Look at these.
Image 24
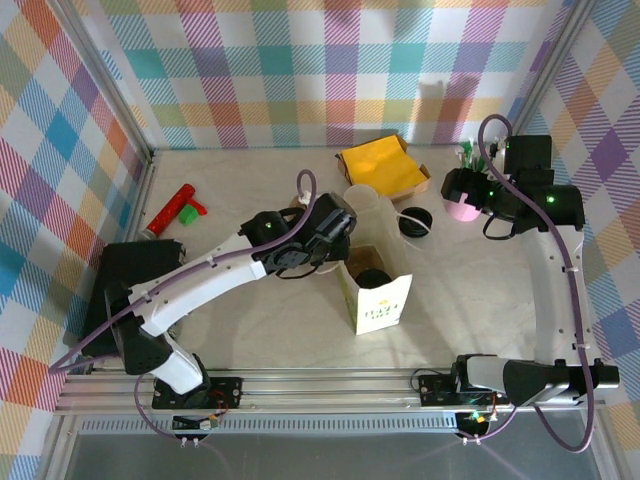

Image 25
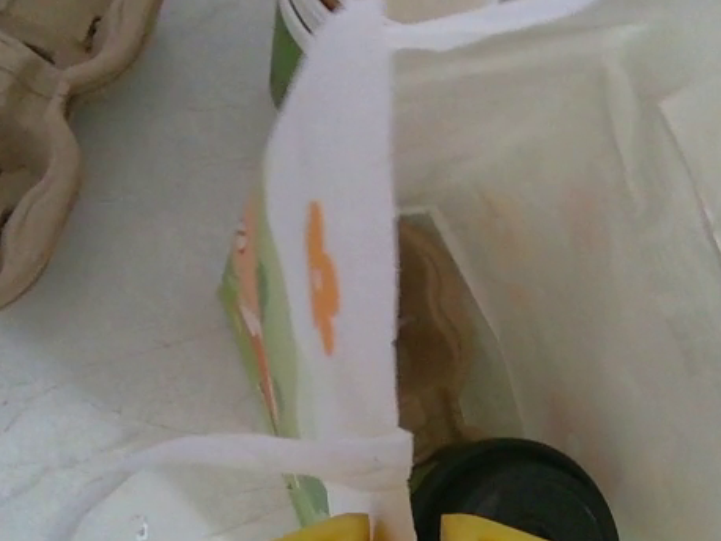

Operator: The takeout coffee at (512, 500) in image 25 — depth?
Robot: 0.211 m
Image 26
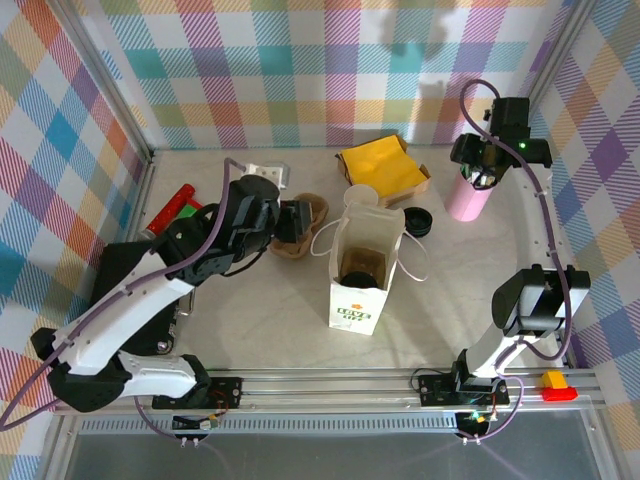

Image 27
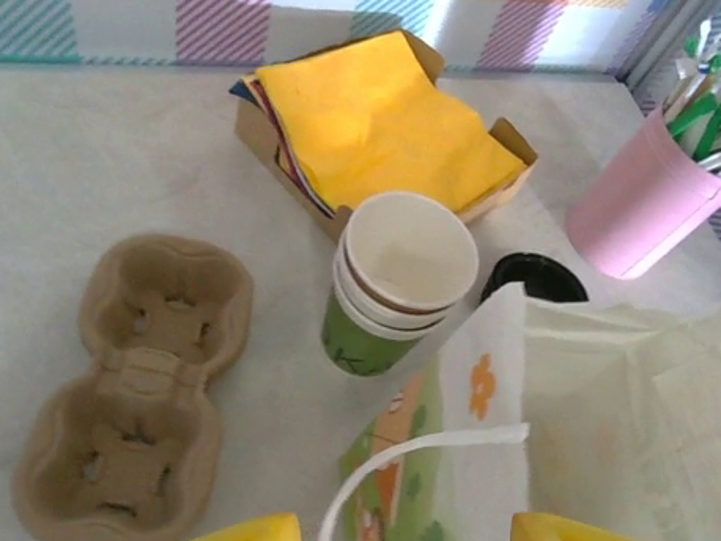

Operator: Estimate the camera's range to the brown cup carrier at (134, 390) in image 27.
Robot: 0.388 m
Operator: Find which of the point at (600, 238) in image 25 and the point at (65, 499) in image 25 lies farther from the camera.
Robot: the point at (65, 499) in image 25
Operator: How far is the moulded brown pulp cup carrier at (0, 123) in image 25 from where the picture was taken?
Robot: 0.278 m
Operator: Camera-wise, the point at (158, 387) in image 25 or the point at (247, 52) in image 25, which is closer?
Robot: the point at (158, 387) in image 25
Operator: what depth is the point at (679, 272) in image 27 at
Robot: 0.657 m
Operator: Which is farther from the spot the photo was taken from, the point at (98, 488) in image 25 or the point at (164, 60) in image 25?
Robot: the point at (164, 60) in image 25
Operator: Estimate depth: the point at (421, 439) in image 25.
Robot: 0.319 m
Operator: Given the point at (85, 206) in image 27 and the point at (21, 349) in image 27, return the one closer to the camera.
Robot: the point at (21, 349) in image 27
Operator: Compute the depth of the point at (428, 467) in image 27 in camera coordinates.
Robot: 0.271 m
